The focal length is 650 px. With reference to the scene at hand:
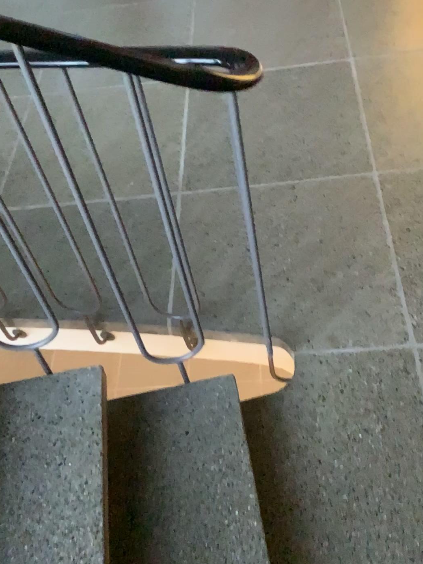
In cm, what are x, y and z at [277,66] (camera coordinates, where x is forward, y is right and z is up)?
(268, 28, 91)

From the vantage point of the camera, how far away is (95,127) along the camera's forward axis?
98.8 inches

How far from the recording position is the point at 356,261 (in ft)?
6.42

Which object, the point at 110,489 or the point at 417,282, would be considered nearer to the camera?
the point at 110,489

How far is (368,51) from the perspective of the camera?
8.69 ft

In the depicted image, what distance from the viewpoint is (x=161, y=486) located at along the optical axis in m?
1.46

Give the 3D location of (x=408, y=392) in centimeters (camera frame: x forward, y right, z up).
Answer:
(166, 50, -28)

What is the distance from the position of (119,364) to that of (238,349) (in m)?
0.39

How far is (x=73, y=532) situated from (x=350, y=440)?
27.3 inches

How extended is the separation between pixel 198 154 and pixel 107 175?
1.11 feet

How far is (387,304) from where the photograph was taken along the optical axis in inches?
72.5

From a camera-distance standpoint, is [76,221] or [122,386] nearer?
[122,386]

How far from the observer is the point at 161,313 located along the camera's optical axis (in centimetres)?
198

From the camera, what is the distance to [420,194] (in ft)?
6.87

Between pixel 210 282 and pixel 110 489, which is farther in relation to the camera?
pixel 210 282

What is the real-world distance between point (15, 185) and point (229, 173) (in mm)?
757

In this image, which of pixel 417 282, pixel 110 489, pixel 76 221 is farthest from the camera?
pixel 76 221

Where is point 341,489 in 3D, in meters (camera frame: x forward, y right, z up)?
(1.53, 0.30, -0.48)

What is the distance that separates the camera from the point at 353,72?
2566 mm

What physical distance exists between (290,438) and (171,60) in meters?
1.01

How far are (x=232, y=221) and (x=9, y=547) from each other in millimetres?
1211

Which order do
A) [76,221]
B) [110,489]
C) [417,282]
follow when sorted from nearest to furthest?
[110,489] → [417,282] → [76,221]

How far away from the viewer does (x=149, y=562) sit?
136 cm
